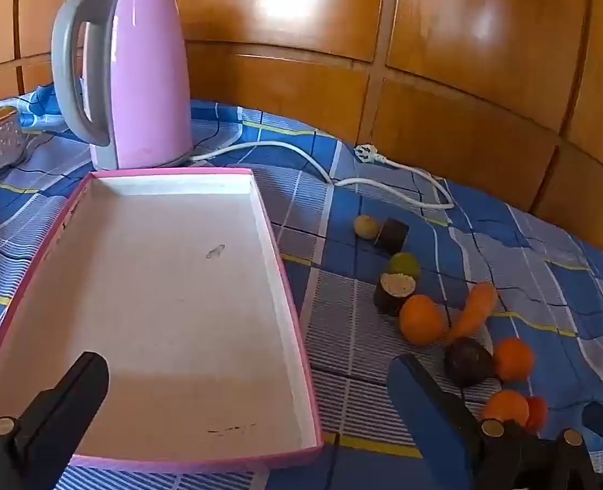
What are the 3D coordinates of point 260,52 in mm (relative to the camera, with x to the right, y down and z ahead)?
(-54, -314, 477)

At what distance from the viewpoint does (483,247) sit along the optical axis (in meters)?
0.394

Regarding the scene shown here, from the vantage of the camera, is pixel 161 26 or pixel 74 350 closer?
pixel 74 350

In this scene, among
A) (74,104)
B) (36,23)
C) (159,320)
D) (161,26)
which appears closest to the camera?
(159,320)

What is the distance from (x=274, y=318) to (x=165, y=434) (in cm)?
11.1

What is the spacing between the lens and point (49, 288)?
0.648ft

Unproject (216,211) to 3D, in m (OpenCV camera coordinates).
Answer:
(-0.084, -0.034, 0.326)

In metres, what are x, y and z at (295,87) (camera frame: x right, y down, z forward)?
(-0.003, -0.257, 0.505)

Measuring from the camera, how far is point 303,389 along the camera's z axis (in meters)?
0.166

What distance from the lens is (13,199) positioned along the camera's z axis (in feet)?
0.988

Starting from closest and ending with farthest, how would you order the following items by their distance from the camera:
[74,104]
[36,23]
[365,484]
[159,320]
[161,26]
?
[365,484], [159,320], [74,104], [161,26], [36,23]

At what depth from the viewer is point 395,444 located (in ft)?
0.565

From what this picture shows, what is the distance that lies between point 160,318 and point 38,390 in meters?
0.099

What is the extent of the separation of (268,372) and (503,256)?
0.356 m

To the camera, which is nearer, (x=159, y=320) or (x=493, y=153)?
(x=159, y=320)

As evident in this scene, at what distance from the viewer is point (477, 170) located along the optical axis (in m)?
0.541

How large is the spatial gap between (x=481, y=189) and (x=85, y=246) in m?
0.623

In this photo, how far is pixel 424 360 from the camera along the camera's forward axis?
23.1cm

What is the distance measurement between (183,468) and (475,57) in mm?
618

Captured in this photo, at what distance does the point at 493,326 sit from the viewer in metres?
0.281

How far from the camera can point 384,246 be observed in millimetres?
337

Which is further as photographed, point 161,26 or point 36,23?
point 36,23

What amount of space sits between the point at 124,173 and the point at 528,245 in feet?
1.834
